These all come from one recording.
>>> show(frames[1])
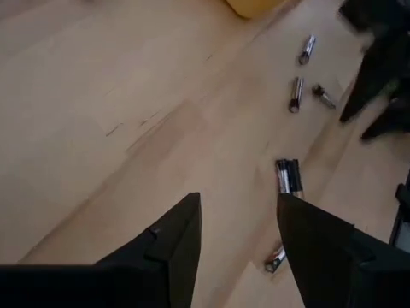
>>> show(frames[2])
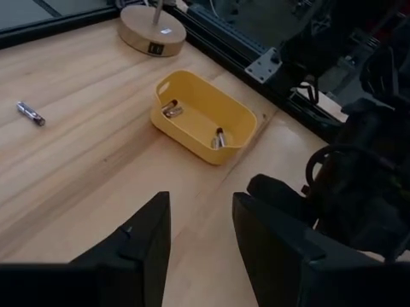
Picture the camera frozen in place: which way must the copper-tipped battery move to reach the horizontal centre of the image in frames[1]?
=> Left.
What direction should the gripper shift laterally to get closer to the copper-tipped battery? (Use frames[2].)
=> Left.
